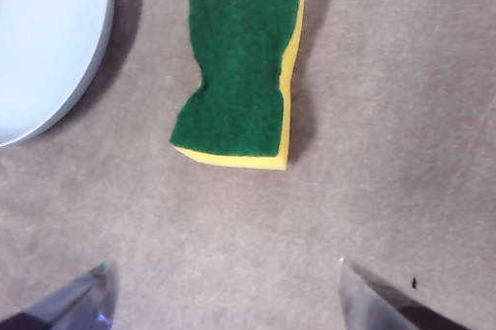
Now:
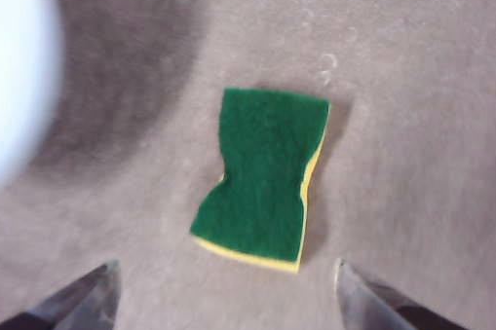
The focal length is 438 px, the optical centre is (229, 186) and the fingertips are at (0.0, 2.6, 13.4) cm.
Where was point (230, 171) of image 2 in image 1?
[207, 76]
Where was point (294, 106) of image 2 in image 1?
out of view
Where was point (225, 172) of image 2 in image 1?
[202, 78]
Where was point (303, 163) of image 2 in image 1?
[279, 52]
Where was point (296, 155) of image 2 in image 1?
[270, 44]
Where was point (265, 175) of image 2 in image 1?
[238, 69]
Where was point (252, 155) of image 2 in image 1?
[224, 52]
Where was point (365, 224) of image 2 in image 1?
[355, 112]
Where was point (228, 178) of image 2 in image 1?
[205, 83]
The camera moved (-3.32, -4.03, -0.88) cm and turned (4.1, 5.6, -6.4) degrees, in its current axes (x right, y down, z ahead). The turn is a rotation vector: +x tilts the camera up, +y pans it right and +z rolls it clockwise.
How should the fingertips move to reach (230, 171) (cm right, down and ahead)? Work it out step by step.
Match in image 1: (207, 76)
Lens distortion: small
Without the rotation = (207, 76) rotated by (-4.1, -5.6, 6.4) degrees = (175, 104)
Shift in y = 104 − 171 = -67 px
Pixels from centre = 104 − 186 = -82 px
Depth = (focal length × move down − pixels from centre × move ahead) ÷ shift = (438 × (-4.03) − (-82) × (-0.88)) ÷ (-67) = (-1765.14 − 72.16) ÷ (-67) = -1837.3 ÷ (-67) = 27.4 cm
Right of the camera = (x − centre x) × depth ÷ focal length = (230 − 229) × 27.4 ÷ 438 = 0.1 cm
Down from the camera = (y − centre y) × depth ÷ focal length = (171 − 186) × 27.4 ÷ 438 = -0.9 cm
From the fingertips = (right, down, depth) − fingertips = (0.1, -0.9, 27.4) − (0.0, 2.6, 13.4) = (0.1, -3.5, 14.0) cm
Would closing now pinch that exact spot? no
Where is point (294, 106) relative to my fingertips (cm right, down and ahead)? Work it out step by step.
Match in image 1: out of view, so can't triangulate
Depth by eye ≈ 25.5 cm
Right of the camera = (x − centre x) × depth ÷ focal length = (294 − 229) × 25.5 ÷ 438 = 3.8 cm
Down from the camera = (y − centre y) × depth ÷ focal length = (106 − 186) × 25.5 ÷ 438 = -4.7 cm
From the fingertips = (right, down, depth) − fingertips = (3.8, -4.7, 25.5) − (0.0, 2.6, 13.4) = (3.8, -7.3, 12.1) cm
Would closing now pinch that exact spot? no
